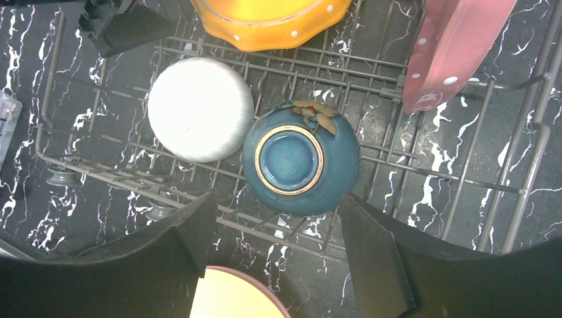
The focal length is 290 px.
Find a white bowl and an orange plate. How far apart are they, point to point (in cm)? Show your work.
White bowl: at (199, 97), depth ≈ 27.3 cm
Orange plate: at (260, 24), depth ≈ 26.9 cm
Difference across the image ≈ 9.0 cm
Depth difference = 27.3 − 26.9 = 0.4 cm
Total distance = √(difference across the image² + depth difference²) = √(9.0² + 0.4²) = 9.0 cm
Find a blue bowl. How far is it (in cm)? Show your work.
Location: (301, 144)
Edge pixels: (242, 158), (358, 158)
Size in pixels = 358 − 242 = 116 px
True size ≈ 10.5 cm
Distance from the camera = focal length × true size / size in pixels = 290 × 10.5 / 116 = 26.2 cm
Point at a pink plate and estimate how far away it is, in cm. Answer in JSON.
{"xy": [463, 22], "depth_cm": 12.7}
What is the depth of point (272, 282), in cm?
33.7
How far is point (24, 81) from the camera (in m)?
0.429
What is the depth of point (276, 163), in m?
0.250
